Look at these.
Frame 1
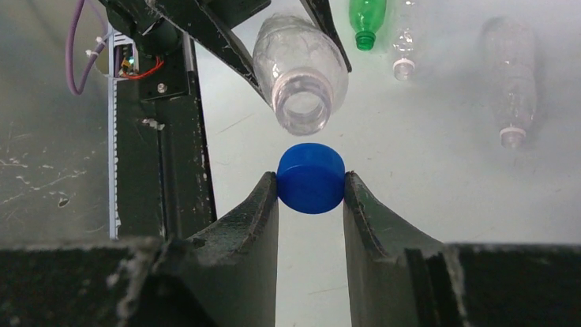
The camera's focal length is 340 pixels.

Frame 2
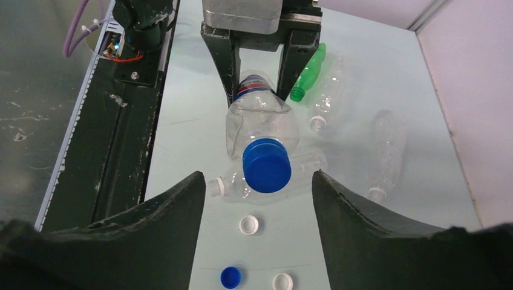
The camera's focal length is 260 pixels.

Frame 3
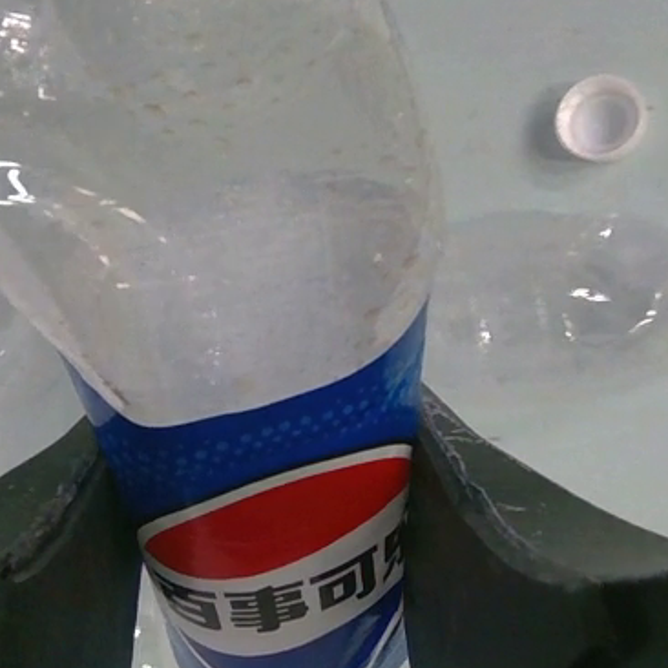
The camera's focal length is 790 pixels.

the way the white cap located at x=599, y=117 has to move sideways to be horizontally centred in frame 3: left.
